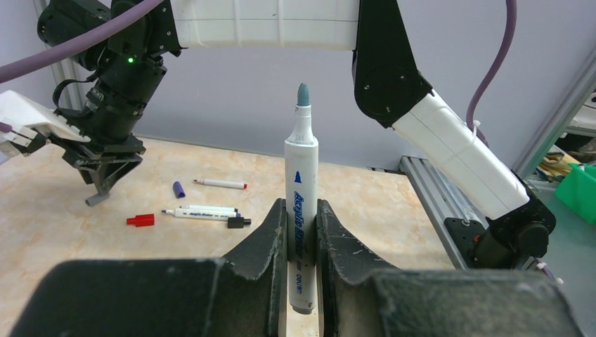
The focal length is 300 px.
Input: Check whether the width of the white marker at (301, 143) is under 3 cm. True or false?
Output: true
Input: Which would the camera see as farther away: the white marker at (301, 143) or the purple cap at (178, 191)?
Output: the purple cap
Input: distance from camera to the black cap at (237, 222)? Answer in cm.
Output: roughly 44 cm
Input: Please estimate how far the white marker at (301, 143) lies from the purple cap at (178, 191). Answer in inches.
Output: roughly 16 in
